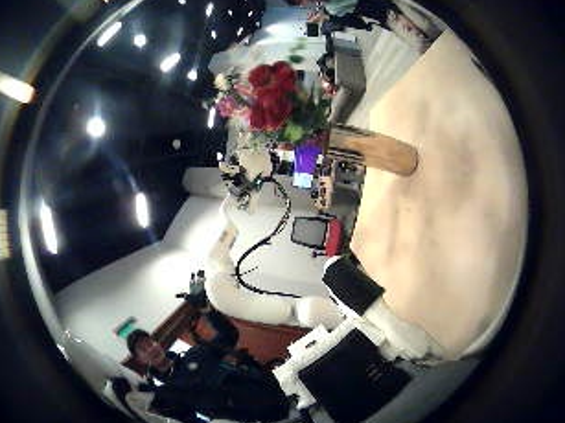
Operator: Estimate the true distance between the spot at column 196, row 219 and the spot at column 345, row 194. Round it.
Robot: 9 feet or so.
Operator: Estimate the true distance between the spot at column 288, row 225 and the spot at column 398, row 197. Round it.
Robot: 7 feet or so.
Operator: Estimate the true distance between the spot at column 183, row 269 and the spot at column 321, row 241. Round it.
Robot: 7 feet or so.
Operator: Along the viewing direction, how far away is the spot at column 183, row 269? Round it.
Robot: Roughly 5 feet from the viewpoint.
Operator: How far off is the spot at column 196, row 219 from whoever took this picture? Round it.
Robot: 8 feet or so.
Operator: In terms of distance to the camera, which is greater: the spot at column 398, row 197 or the spot at column 288, row 225?
Robot: the spot at column 288, row 225
